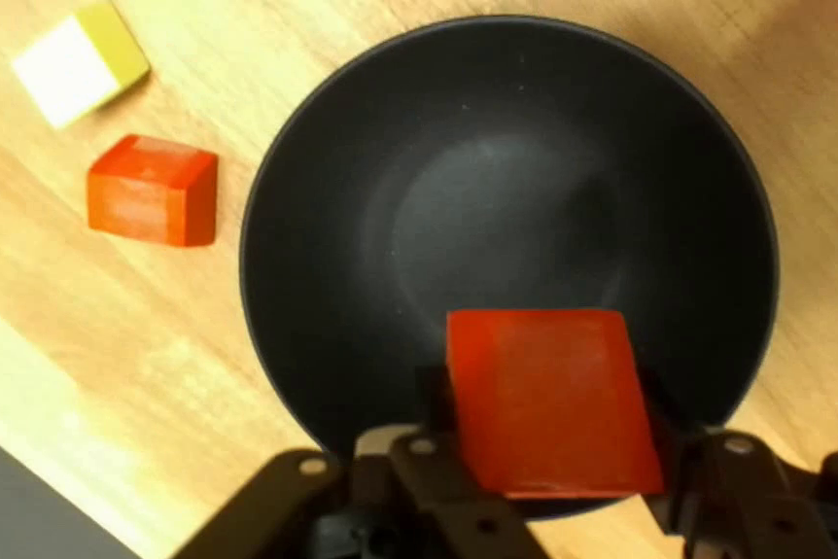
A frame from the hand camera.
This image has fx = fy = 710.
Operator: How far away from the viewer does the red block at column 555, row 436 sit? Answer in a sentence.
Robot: The camera is 6 inches from the red block at column 555, row 436.
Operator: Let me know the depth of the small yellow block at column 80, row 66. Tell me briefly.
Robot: 10 inches, roughly.
